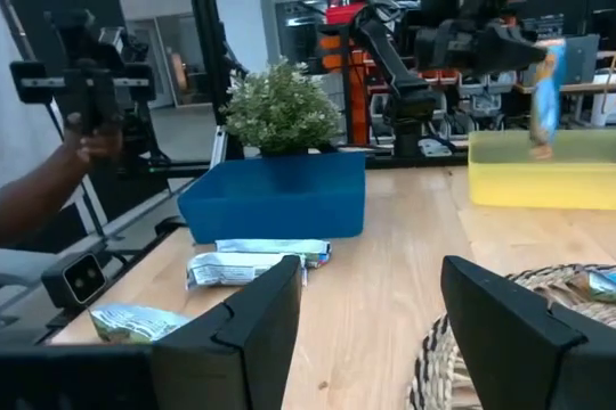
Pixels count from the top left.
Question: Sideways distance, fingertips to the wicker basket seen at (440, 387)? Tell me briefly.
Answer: 2.4 inches right.

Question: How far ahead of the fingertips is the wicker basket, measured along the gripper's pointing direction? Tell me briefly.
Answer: 3.8 inches forward.

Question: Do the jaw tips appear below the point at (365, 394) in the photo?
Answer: No.

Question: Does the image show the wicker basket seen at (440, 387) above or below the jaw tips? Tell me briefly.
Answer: In the image, the wicker basket seen at (440, 387) is below the jaw tips.

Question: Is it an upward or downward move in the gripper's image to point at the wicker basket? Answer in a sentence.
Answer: It has to go down to point at the wicker basket.

